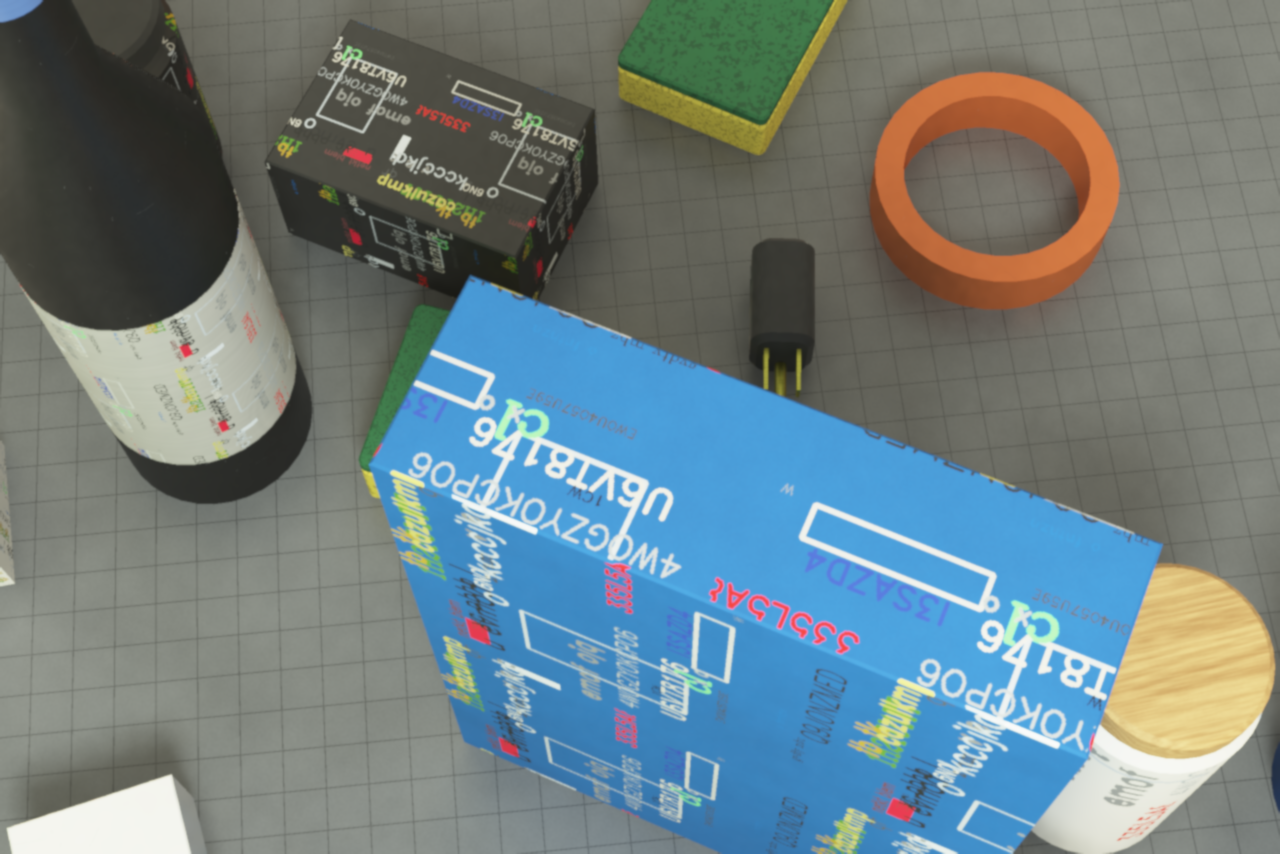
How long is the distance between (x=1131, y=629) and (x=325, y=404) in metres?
0.40

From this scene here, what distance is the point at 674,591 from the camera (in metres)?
0.47

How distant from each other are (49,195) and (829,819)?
0.984 ft

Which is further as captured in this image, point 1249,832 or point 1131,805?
point 1249,832

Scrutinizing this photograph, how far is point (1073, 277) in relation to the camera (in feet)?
2.60

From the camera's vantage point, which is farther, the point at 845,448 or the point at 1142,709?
the point at 1142,709

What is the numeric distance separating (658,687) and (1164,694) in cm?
15.5

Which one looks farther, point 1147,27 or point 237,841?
point 1147,27

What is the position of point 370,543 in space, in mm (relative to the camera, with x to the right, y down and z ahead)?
(-105, 45, 756)

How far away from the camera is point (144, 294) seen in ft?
2.00

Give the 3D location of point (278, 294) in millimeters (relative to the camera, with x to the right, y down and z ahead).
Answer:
(-149, -54, 801)

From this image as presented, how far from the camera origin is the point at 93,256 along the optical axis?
0.59 meters

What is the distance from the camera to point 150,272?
1.974 feet

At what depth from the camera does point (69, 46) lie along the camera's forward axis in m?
0.54

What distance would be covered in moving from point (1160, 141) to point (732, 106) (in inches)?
7.30

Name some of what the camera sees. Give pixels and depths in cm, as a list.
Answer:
- charger (782, 309): 76.0 cm
- box (434, 166): 75.9 cm

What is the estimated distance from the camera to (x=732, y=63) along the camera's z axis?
0.81 m

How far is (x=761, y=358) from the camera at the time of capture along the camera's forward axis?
772 mm
